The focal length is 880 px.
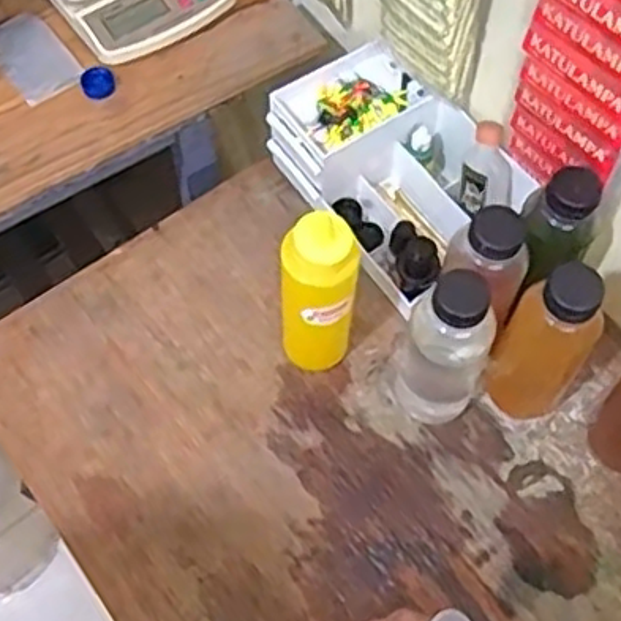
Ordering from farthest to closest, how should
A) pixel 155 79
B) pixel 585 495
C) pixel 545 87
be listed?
pixel 155 79 → pixel 585 495 → pixel 545 87

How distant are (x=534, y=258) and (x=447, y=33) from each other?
7.61 inches

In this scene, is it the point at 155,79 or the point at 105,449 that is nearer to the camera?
the point at 105,449

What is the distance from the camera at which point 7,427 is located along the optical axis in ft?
2.586

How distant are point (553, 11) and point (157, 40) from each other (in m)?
0.415

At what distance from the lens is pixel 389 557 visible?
2.422ft

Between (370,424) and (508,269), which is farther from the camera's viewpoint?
(370,424)

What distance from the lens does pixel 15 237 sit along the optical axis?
159.0 cm

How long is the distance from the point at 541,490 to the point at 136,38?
0.558 m

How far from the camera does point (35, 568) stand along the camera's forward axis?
1443 millimetres

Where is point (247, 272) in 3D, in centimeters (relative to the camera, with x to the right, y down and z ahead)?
(-6.0, -3.8, 85.0)

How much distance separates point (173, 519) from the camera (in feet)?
2.427

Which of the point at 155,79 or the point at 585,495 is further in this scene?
the point at 155,79

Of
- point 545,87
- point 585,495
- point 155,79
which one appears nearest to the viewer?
point 545,87

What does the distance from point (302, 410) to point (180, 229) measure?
22.1 cm

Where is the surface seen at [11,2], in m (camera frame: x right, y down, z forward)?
(-0.310, -0.320, 0.897)

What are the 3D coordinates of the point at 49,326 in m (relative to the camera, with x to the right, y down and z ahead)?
(-0.238, 0.013, 0.821)

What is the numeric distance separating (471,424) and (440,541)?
102 mm

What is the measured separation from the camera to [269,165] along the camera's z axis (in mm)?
886

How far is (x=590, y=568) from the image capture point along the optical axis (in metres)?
0.726

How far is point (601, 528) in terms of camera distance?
740mm

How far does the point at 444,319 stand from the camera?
64.2 centimetres

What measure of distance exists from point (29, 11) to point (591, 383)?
658mm
